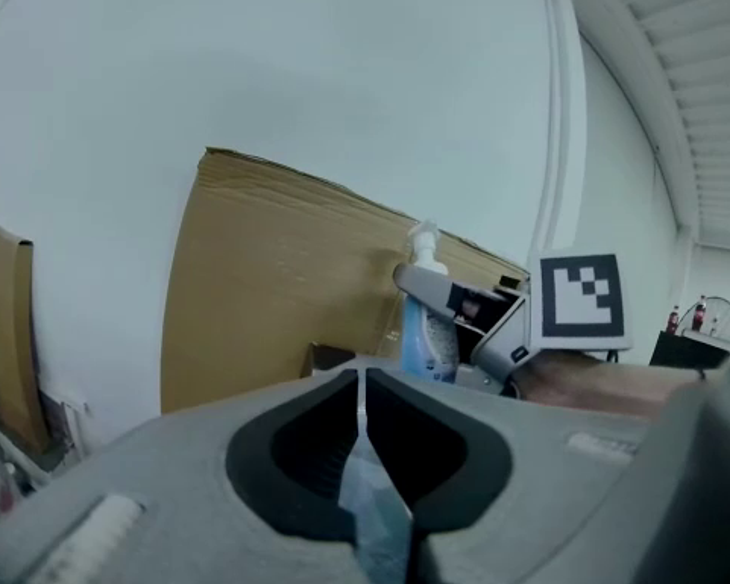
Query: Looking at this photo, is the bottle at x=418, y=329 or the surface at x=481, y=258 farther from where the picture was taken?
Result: The surface at x=481, y=258
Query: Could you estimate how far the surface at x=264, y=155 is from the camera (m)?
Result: Approximately 0.25 meters
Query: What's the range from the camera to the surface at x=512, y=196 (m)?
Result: Approximately 0.36 meters
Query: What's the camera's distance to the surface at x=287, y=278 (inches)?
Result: Approximately 11 inches
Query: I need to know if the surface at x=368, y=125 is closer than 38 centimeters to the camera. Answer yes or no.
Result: Yes
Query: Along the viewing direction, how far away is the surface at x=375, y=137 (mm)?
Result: Approximately 279 millimeters
